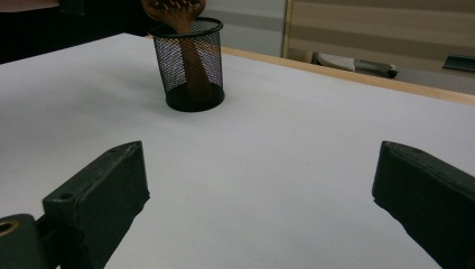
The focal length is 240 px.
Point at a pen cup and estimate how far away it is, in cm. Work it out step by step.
Location: (188, 52)
Edge pixels: (186, 33), (199, 111)
Span in the image = √((199 − 186)² + (111 − 33)²) = 79 px
Physical span ≈ 9.4 cm
Distance from the camera = focal length × physical span ÷ span in the image = 240 × 9.4 ÷ 79 = 28.6 cm
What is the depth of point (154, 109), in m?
0.323
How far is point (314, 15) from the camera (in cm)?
132.2
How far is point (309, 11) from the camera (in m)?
1.324
